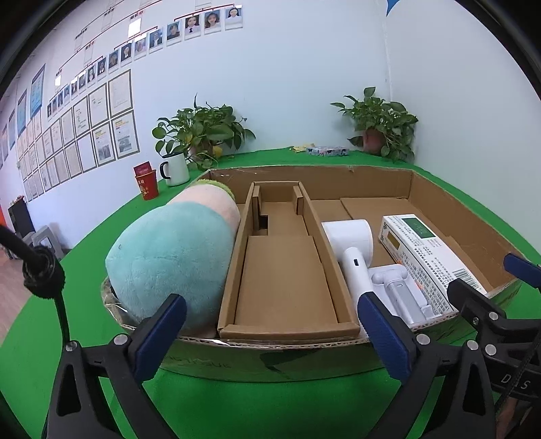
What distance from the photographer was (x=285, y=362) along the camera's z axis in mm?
103

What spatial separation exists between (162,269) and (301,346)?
3.37 inches

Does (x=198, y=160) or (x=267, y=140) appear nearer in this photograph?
(x=198, y=160)

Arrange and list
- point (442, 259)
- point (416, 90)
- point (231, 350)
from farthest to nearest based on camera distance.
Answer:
point (416, 90)
point (442, 259)
point (231, 350)

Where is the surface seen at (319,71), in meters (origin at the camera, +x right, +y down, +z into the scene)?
(0.266, -0.883, 0.860)

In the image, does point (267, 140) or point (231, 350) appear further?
point (267, 140)

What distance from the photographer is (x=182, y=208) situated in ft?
0.478

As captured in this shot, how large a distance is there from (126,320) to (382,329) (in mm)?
144

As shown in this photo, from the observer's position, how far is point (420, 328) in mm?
91

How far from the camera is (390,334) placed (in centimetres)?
6.8

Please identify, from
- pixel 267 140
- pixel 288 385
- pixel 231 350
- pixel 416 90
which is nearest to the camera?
pixel 231 350

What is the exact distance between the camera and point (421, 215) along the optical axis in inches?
12.74

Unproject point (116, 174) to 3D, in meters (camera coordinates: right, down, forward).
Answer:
(-1.138, -0.434, 1.192)

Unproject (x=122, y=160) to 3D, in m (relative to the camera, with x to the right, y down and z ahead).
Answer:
(-1.044, -0.514, 1.143)

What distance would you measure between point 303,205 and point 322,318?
0.609 feet

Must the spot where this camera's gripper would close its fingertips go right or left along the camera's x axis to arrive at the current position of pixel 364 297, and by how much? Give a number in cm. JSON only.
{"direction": "right", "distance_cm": 4.9}

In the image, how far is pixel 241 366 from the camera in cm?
10.8

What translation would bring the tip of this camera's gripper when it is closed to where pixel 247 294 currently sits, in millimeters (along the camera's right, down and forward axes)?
(-16, 9, 14)

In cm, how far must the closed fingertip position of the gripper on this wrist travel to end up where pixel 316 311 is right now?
3.5

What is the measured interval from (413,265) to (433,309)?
57mm

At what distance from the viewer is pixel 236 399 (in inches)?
4.57

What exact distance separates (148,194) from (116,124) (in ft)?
3.465

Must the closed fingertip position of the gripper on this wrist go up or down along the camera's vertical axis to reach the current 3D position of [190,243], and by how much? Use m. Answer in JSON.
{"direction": "up", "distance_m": 0.028}

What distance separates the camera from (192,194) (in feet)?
0.619

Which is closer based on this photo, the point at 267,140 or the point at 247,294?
the point at 247,294

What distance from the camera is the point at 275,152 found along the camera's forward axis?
1023 millimetres
